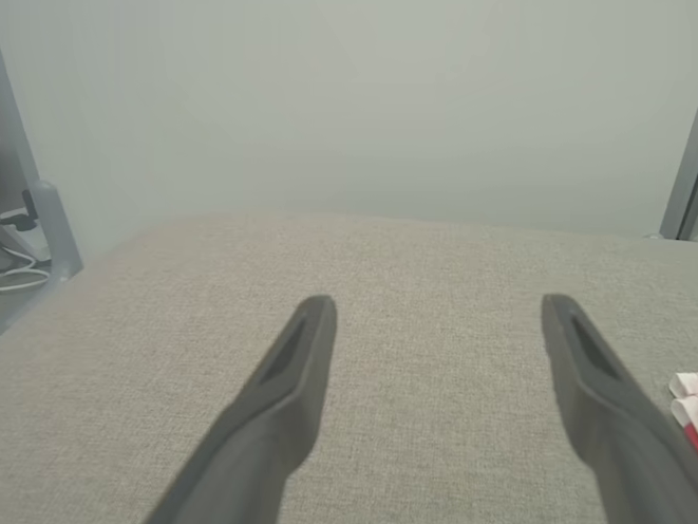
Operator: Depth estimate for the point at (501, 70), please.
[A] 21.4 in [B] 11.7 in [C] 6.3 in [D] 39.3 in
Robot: A
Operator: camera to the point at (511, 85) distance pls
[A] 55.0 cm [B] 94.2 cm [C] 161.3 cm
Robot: A
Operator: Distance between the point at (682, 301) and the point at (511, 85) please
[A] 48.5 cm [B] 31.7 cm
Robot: B
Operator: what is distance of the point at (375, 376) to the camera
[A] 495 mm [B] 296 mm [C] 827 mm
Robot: B
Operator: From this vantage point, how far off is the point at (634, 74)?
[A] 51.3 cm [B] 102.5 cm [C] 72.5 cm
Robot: A
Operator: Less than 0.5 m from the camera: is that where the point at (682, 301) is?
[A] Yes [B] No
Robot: A
